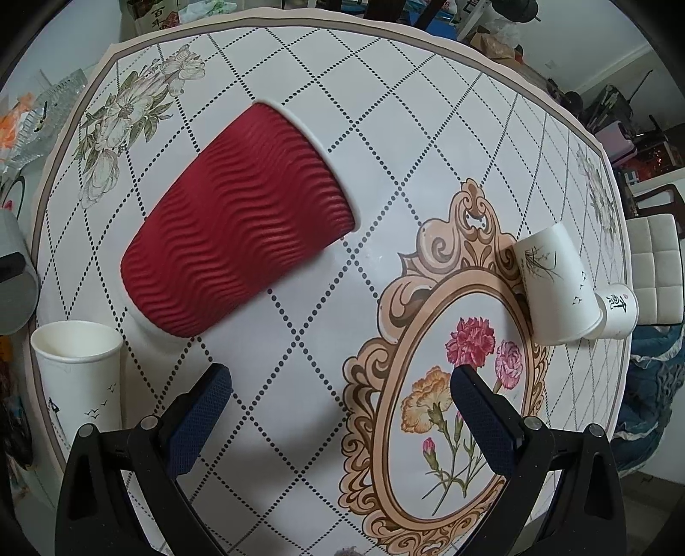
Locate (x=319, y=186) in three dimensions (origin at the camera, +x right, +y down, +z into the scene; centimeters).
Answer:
(-0.8, -4.0, 9.5)

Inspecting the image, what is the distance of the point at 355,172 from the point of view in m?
0.18

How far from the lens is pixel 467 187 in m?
0.19

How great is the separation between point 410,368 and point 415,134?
187 mm

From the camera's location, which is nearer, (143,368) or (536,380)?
(143,368)

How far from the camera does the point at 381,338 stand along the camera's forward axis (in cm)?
17.5

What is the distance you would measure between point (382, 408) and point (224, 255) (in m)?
0.14

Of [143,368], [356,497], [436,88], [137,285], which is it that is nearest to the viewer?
[137,285]

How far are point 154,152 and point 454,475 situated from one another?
378 mm

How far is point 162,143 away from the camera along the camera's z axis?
15.2 centimetres

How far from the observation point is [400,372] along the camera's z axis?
0.575ft

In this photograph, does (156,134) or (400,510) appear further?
(400,510)

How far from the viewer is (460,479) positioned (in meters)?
0.18

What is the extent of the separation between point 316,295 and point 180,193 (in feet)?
0.34

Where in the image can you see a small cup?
(619, 310)

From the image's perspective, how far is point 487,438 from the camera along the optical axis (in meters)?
0.07

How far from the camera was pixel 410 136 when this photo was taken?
0.612 ft

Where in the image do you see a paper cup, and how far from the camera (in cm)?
(557, 282), 15.0 cm

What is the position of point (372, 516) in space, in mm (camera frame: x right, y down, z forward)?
(28, 197, 166)
